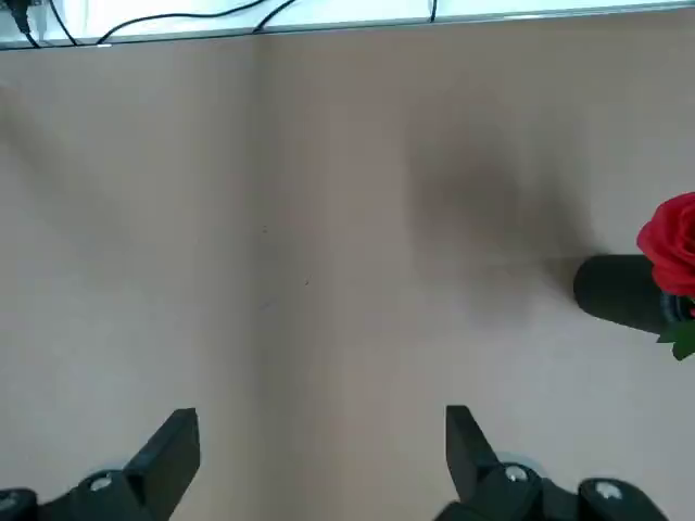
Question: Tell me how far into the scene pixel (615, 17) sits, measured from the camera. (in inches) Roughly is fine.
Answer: About 25 in.

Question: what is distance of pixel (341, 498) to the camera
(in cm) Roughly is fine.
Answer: About 65 cm.

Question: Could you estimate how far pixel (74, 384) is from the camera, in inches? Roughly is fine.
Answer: About 26 in.

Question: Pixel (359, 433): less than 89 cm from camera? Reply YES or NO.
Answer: YES.

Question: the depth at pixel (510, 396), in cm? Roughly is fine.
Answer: About 65 cm.

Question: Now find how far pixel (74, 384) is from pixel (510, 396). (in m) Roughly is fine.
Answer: About 0.68 m.

